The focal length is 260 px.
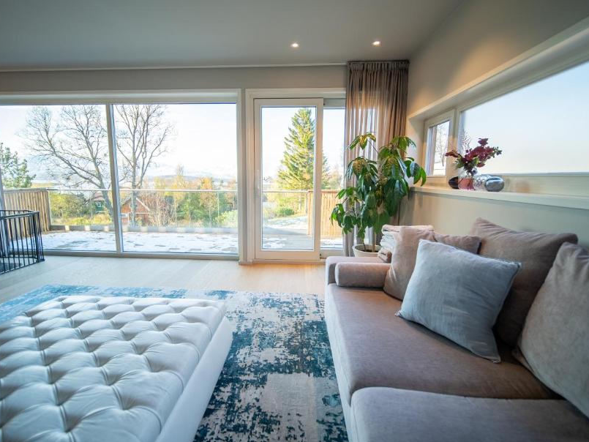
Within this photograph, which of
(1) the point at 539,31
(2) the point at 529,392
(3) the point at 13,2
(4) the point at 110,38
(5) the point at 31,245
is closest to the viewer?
(2) the point at 529,392

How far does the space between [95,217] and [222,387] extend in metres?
3.87

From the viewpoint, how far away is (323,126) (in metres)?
3.39

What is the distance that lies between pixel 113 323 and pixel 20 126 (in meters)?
4.31

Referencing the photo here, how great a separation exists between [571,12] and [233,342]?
2.67 metres

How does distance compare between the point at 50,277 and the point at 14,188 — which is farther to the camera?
the point at 14,188

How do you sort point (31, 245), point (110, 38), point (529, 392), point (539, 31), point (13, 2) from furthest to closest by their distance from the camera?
point (31, 245)
point (110, 38)
point (13, 2)
point (539, 31)
point (529, 392)

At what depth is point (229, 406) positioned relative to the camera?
1333 mm

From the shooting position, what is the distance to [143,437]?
2.60 feet

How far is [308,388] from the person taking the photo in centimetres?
148

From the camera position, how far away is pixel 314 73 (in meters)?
3.20

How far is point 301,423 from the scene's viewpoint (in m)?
1.27

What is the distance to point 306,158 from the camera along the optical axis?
347cm

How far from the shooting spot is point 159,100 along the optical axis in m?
3.42

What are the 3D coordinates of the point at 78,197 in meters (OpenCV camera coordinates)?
(-3.43, -0.38, 3.85)

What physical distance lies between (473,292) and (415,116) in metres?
2.41

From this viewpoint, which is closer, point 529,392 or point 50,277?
point 529,392

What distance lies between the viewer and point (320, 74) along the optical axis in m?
3.20

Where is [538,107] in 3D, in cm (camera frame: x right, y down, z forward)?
(149, -70, 163)

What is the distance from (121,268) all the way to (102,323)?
7.62 ft

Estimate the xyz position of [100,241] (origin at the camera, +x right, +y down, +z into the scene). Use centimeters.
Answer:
(-326, 33, 411)

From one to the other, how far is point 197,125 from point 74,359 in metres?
3.39

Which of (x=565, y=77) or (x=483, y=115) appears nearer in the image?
(x=565, y=77)
